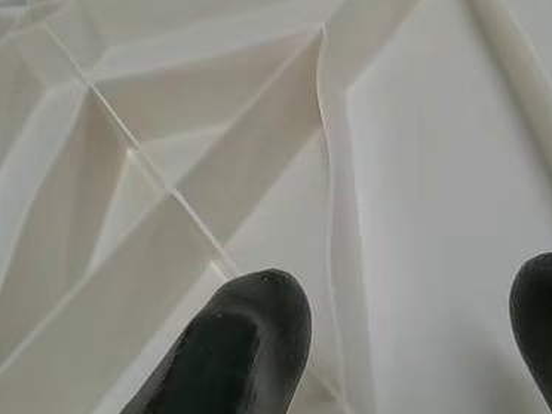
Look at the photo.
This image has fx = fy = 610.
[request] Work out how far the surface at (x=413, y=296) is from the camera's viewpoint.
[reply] 14.5 cm
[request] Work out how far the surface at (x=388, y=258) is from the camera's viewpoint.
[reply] 15.6 cm
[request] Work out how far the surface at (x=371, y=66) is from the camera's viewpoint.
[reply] 22.1 cm
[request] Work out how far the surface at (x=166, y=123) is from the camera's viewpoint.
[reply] 22.6 cm
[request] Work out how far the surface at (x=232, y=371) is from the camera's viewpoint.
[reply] 6.9 cm
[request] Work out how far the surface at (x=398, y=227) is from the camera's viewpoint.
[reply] 16.3 cm
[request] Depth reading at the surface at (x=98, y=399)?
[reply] 15.2 cm
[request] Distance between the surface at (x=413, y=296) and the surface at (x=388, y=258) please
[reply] 1.5 cm
